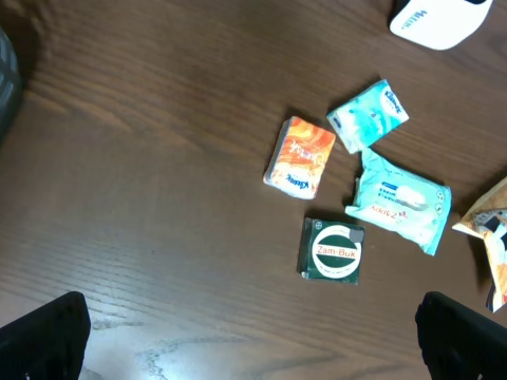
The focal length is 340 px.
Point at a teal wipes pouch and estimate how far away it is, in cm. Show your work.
Position in the image: (402, 202)
Opposite edges: (357, 182), (445, 224)
Span in the image = sqrt((445 - 357)^2 + (224 - 182)^2) = 98 px
Actual span: about 11.2 cm
Depth = focal length * actual span / span in the image = 340 * 11.2 / 98 = 38.9 cm
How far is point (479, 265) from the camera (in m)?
0.431
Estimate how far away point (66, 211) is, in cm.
32.6
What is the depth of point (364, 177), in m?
0.373
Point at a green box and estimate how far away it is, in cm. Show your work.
Position in the image: (333, 239)
Opposite edges: (300, 247), (362, 255)
Span in the image = sqrt((362 - 300)^2 + (255 - 247)^2) = 63 px
Actual span: about 6.6 cm
Depth = focal length * actual span / span in the image = 340 * 6.6 / 63 = 35.6 cm
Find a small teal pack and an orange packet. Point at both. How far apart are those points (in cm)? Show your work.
Small teal pack: at (363, 120), depth: about 36.7 cm
Orange packet: at (293, 174), depth: about 34.9 cm
Offset in the image plane: about 9.8 cm
Depth offset = 36.7 - 34.9 = 1.8 cm
Total distance = sqrt(offset in the image plane^2 + depth offset^2) = sqrt(9.8^2 + 1.8^2) = 10.0 cm
